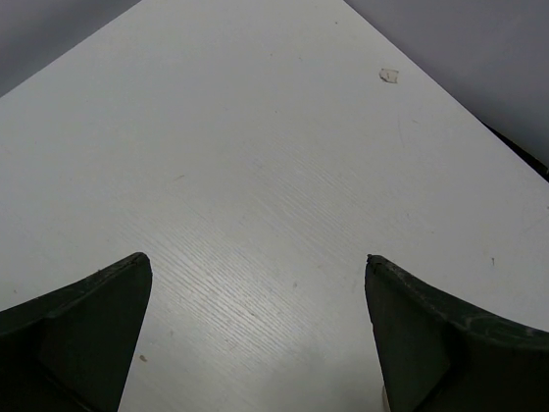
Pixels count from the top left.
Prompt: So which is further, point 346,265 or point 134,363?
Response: point 346,265

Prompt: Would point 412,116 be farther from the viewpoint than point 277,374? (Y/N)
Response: Y

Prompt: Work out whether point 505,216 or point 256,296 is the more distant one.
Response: point 505,216

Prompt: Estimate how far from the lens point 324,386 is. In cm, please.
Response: about 35.3 centimetres

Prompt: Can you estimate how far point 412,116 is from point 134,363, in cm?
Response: about 42.4 centimetres

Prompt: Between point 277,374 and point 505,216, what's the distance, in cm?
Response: about 35.7 centimetres

